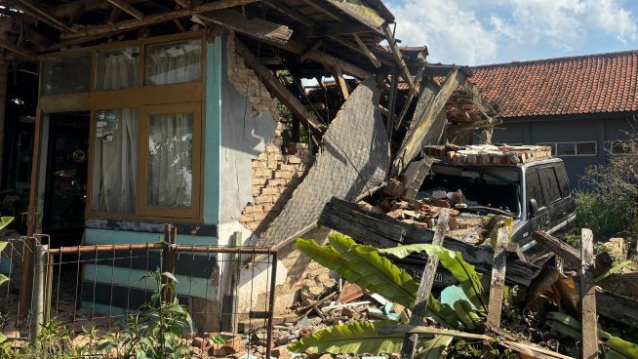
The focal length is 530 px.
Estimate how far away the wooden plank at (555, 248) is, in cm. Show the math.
Edges: (532, 233), (581, 263)
Actual size ≈ 41.4 cm
Size in the image = √((581 − 532)² + (263 − 233)²) = 57 px
Distance = focal length × actual size / size in the image = 530 × 41.4 / 57 = 384.9 cm
